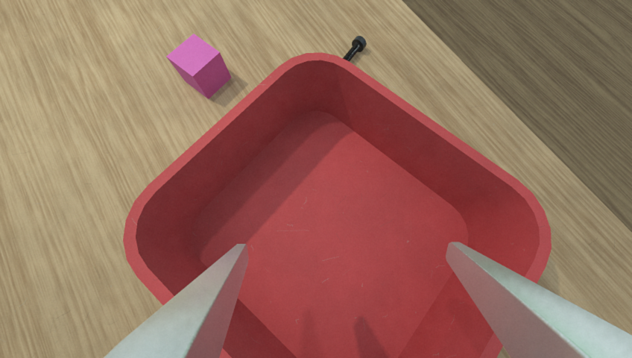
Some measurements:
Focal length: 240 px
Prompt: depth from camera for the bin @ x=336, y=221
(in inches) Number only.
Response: 8.5

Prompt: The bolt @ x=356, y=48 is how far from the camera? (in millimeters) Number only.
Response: 262

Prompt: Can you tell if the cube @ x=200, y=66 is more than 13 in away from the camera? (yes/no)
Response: No

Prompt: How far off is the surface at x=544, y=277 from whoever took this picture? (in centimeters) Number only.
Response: 21.0

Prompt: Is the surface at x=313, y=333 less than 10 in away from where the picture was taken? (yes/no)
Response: Yes

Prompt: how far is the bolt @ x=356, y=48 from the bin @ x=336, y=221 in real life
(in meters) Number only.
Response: 0.189

